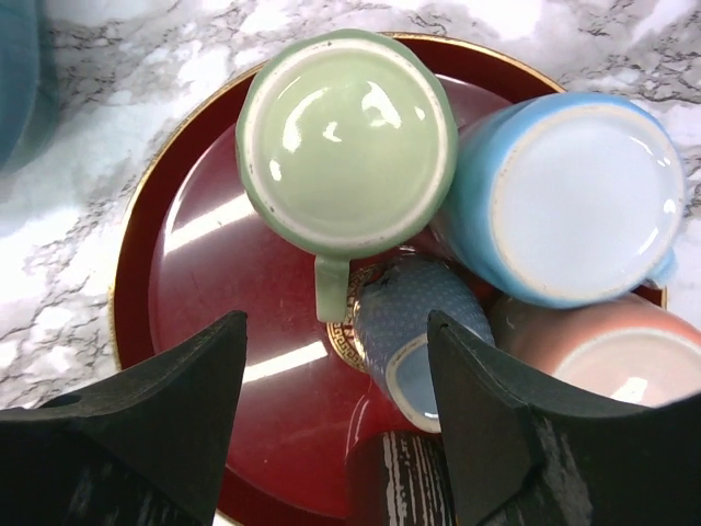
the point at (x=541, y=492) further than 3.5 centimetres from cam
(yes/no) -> yes
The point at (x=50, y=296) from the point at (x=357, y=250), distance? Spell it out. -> twenty-one centimetres
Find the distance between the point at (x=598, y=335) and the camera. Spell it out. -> sixteen centimetres
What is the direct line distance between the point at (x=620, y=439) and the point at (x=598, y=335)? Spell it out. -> fourteen centimetres
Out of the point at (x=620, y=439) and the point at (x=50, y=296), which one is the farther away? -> the point at (x=50, y=296)
